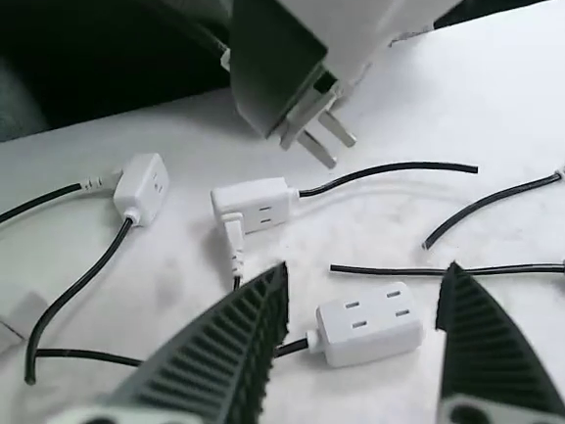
How long is the white socket block in actual size? Measure in mm. A rough figure will do.
Answer:
~52 millimetres
How far back from the lens is the white socket block? Measure in mm. A rough figure will do.
Answer:
~202 millimetres
